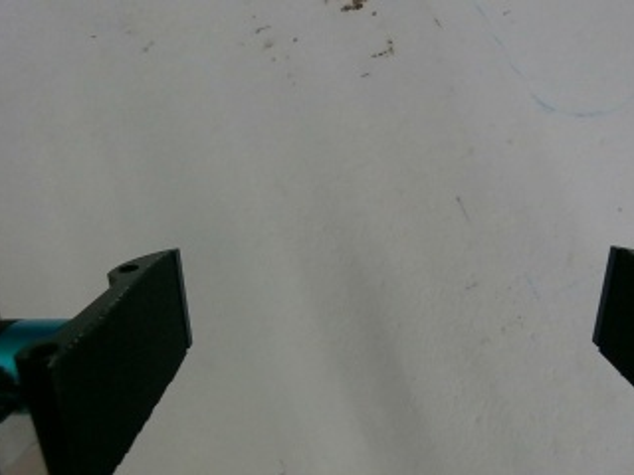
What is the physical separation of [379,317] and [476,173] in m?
0.091

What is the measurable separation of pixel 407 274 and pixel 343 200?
0.164 ft

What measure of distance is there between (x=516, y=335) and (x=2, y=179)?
28.1 centimetres

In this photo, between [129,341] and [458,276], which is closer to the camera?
[129,341]

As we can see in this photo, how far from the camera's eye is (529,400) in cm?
20.4

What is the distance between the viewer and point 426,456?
203mm

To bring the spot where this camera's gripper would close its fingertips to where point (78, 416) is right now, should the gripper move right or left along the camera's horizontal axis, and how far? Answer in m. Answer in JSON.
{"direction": "left", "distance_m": 0.050}

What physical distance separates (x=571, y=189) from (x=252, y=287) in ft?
0.569

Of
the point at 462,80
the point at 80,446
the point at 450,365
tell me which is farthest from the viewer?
the point at 462,80

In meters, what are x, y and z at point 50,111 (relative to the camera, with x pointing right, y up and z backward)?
(-0.146, 0.069, -0.244)

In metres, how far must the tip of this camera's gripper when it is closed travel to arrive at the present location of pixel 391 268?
0.109

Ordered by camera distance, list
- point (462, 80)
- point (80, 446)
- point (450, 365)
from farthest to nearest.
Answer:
point (462, 80) > point (450, 365) > point (80, 446)

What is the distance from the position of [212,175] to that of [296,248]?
5.9cm

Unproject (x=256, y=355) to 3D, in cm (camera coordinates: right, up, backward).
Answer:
(-3.0, -5.8, -21.6)

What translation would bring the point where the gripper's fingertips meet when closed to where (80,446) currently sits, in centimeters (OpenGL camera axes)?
(-5.0, -2.4, 4.8)

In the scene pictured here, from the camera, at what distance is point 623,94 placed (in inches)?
8.76

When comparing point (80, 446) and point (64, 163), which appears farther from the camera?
point (64, 163)

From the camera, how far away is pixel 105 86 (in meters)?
0.244

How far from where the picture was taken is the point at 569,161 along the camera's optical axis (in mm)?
219

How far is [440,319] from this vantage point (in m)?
0.212

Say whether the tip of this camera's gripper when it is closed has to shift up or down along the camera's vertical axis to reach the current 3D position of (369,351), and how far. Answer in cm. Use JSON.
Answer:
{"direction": "down", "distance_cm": 5.0}

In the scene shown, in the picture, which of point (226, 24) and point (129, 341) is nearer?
point (129, 341)

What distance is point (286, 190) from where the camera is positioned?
8.94 inches

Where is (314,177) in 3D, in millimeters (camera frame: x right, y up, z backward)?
(-1, 32, -227)

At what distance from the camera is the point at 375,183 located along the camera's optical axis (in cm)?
22.4

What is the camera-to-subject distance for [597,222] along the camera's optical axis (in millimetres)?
214

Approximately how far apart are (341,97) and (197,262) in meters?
0.116
